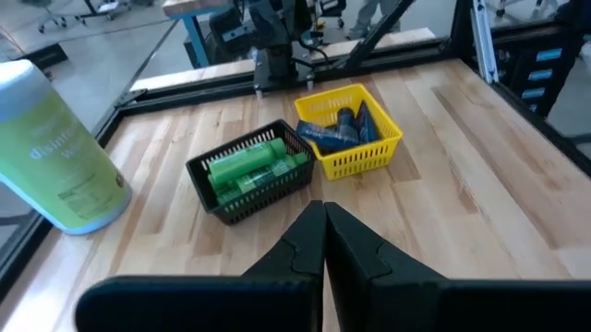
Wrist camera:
Find the distance between the surface at (x=53, y=300) and the surface at (x=90, y=72). In m, please. Format: JSON

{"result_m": 3.926}

Need depth of the surface at (x=248, y=112) from the camera. In m, please. Format: JSON

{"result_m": 0.585}

Work out how far the surface at (x=90, y=72) is from the camera's viewpoint. In m, please. Format: JSON

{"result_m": 3.417}

Which of the surface at (x=166, y=77) and the surface at (x=500, y=184) is the camera farther from? Format: JSON

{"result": "surface at (x=166, y=77)"}

what is distance of the surface at (x=53, y=300) to the camera
In m, please. Format: JSON

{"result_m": 0.354}

